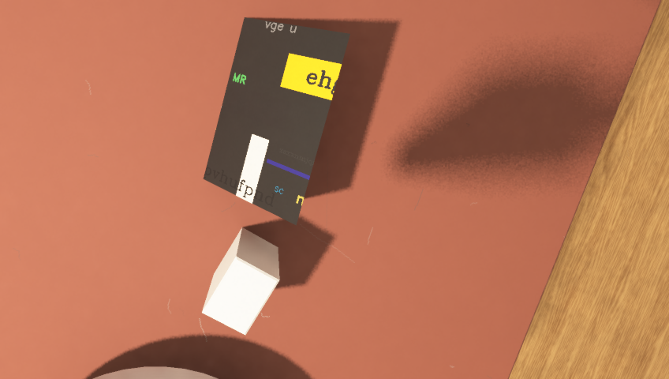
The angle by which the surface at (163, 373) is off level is 85 degrees.
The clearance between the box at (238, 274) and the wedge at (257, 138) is 0.7 inches.
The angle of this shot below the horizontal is 78 degrees.
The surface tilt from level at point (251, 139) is 48 degrees.
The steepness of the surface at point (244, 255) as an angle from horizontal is 90 degrees.
